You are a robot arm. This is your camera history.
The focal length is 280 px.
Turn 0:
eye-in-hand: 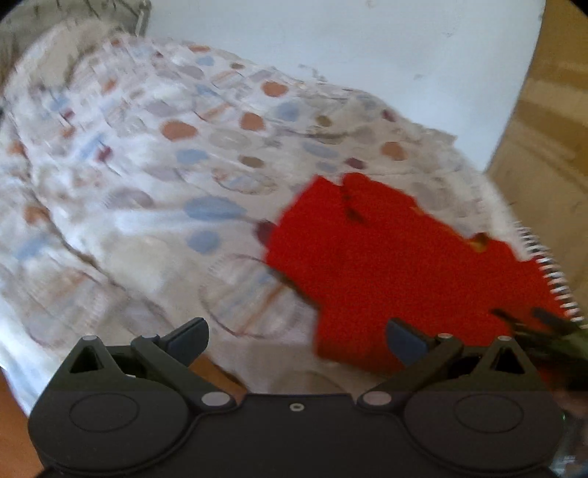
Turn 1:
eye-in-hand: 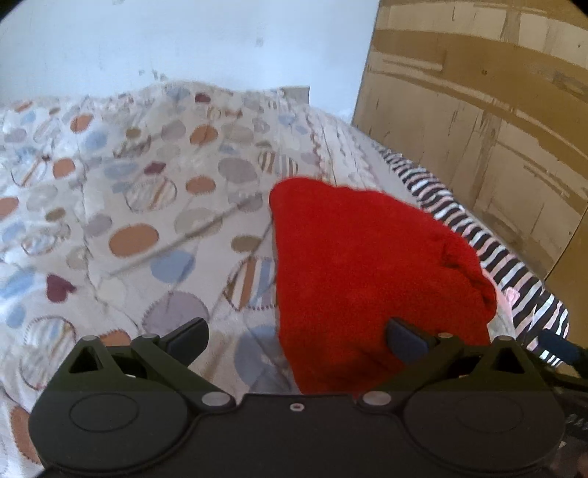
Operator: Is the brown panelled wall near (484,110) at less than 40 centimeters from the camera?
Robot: No
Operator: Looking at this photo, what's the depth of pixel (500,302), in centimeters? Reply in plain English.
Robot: It's about 34.4 centimeters away.
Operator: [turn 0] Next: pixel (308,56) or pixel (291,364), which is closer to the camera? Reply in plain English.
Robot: Pixel (291,364) is nearer the lens.
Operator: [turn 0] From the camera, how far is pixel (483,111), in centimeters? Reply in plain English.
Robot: It's roughly 114.4 centimeters from the lens.
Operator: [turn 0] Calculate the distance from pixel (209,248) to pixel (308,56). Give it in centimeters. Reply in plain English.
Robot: ~140.9 centimeters
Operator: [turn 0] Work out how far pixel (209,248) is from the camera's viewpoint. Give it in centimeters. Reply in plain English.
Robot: 25.5 centimeters, roughly.
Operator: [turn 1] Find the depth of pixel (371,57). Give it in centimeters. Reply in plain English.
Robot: It's 121.0 centimeters away.
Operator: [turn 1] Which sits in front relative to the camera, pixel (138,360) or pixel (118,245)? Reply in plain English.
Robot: That's pixel (138,360).
